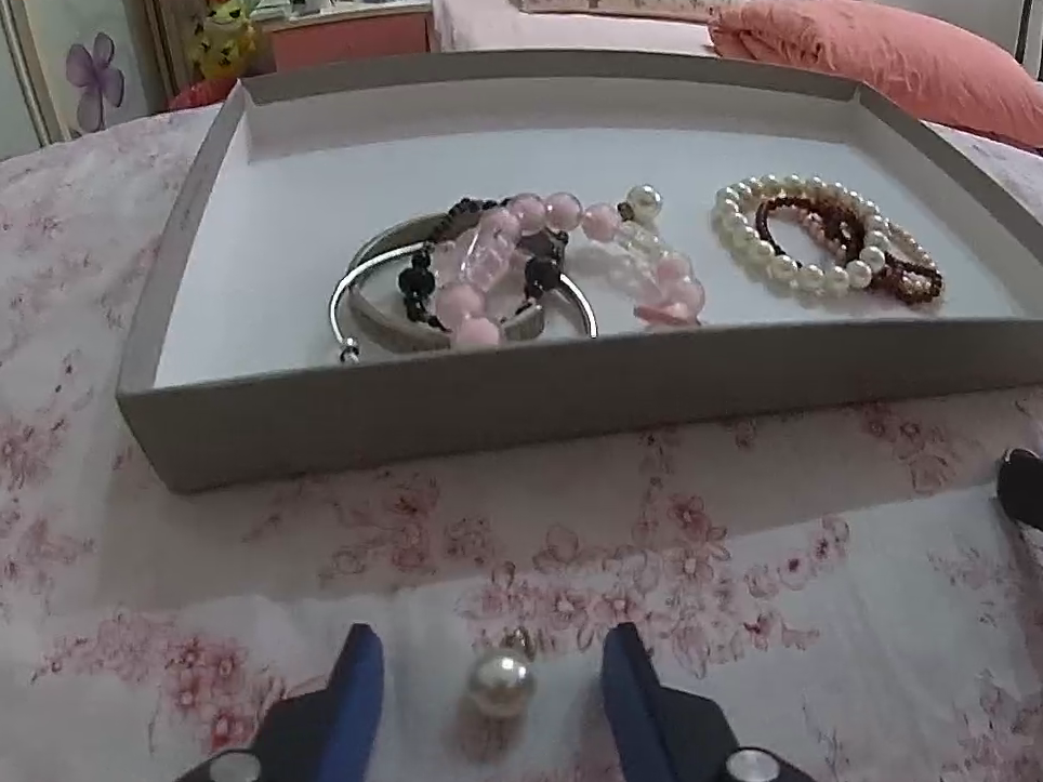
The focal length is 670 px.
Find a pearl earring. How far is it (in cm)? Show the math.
Location: (500, 681)
Endpoints: (502, 639), (502, 720)
Size in pixels = 720 - 639 = 81 px
True size ≈ 1.5 cm
Distance from the camera = focal length * true size / size in pixels = 670 * 1.5 / 81 = 12.4 cm
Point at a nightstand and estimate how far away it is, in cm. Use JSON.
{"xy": [344, 31], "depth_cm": 148.1}
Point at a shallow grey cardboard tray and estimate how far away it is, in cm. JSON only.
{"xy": [398, 408], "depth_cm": 13.9}
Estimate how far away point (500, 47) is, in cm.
120.6
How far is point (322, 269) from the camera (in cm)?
20.2
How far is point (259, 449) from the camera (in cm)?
14.2
